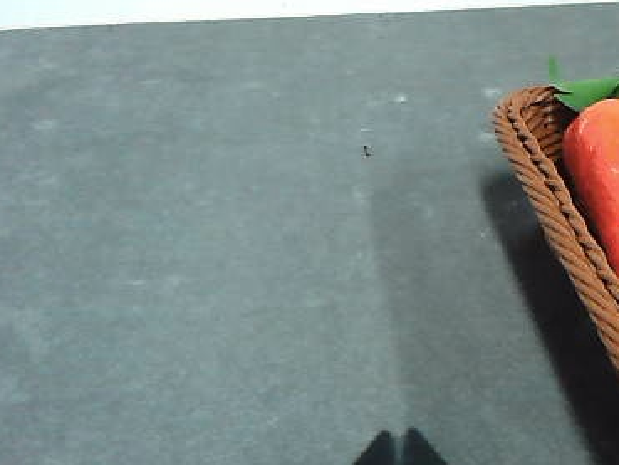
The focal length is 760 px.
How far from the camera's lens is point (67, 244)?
413 millimetres

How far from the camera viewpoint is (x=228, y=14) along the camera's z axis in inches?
28.80

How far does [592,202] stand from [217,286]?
0.18 metres

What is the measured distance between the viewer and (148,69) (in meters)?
0.63

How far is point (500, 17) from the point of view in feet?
2.28

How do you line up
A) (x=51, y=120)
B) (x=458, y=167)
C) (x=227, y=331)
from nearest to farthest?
(x=227, y=331)
(x=458, y=167)
(x=51, y=120)

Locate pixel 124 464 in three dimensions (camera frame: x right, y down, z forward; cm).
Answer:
(-6.6, 8.3, 28.0)

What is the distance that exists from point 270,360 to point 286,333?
0.02 meters

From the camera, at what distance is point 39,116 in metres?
0.56

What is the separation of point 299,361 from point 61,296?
0.13 meters

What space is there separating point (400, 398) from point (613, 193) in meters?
0.12

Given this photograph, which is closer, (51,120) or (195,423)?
(195,423)

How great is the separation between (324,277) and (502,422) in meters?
0.12

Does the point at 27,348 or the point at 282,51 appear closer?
the point at 27,348

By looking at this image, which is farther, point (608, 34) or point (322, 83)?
point (608, 34)

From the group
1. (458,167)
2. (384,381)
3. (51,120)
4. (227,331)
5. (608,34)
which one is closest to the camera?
(384,381)

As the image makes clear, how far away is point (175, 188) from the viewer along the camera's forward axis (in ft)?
1.50

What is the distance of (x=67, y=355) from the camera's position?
335mm

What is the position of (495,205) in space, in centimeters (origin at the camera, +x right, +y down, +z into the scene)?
(10.3, -1.5, 41.3)

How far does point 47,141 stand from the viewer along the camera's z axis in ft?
1.72

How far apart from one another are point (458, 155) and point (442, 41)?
218 millimetres

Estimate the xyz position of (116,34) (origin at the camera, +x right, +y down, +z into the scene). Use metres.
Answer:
(-0.169, -0.175, 0.715)

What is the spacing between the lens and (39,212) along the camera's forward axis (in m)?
0.44
